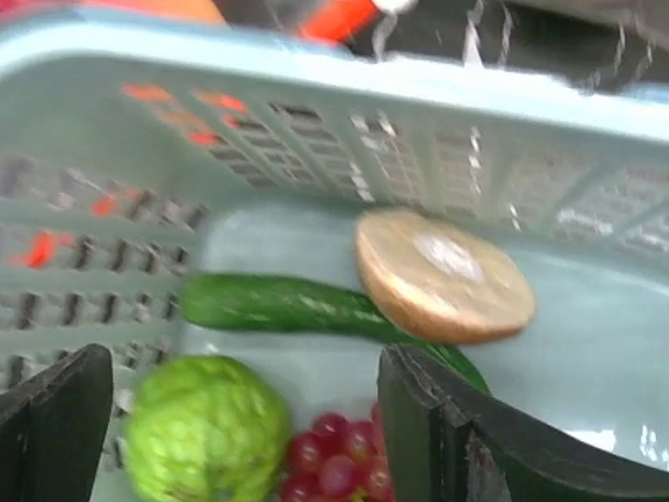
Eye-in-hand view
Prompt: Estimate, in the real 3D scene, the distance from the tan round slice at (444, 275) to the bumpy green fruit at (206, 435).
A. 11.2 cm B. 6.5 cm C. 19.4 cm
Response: A

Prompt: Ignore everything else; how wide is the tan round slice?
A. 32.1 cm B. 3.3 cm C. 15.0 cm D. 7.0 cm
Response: D

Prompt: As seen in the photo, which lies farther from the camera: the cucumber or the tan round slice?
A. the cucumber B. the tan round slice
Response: A

